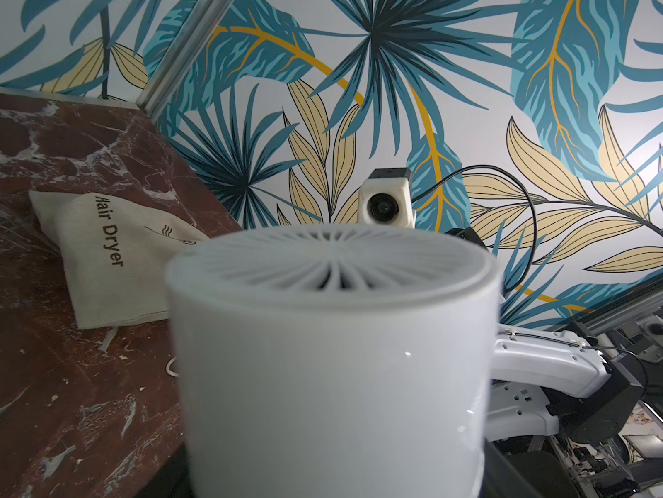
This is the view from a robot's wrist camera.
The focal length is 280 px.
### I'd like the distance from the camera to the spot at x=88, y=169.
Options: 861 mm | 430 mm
430 mm

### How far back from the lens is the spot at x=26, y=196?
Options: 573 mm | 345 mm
345 mm

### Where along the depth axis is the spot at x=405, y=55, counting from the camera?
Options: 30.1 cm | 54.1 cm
54.1 cm

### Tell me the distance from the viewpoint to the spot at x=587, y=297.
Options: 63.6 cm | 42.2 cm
63.6 cm

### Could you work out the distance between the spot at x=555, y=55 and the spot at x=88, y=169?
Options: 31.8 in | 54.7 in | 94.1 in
31.8 in

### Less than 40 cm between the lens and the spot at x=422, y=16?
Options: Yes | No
No

